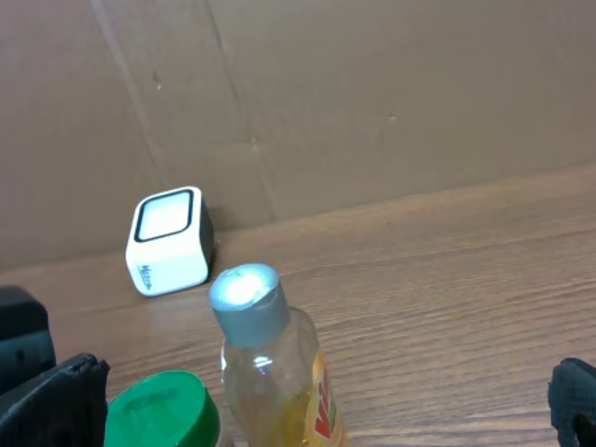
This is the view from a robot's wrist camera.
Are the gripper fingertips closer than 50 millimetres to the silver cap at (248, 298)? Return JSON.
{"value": false}
